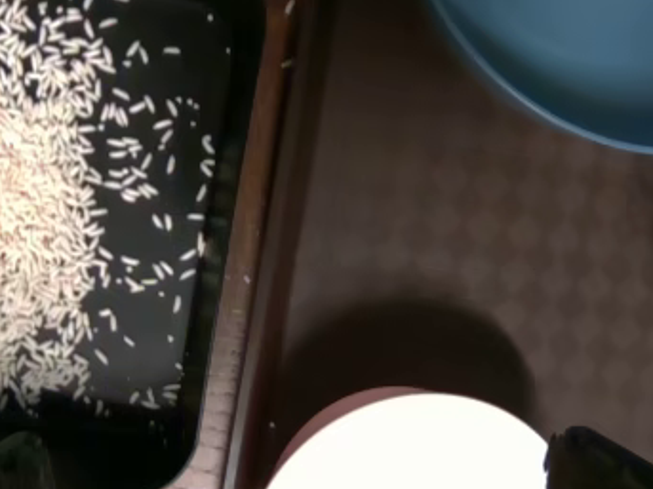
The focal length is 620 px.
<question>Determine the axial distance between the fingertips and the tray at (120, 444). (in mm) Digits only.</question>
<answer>108</answer>
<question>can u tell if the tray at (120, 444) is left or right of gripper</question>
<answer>left</answer>
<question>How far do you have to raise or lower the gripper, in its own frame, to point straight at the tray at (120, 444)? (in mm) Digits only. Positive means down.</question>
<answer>101</answer>
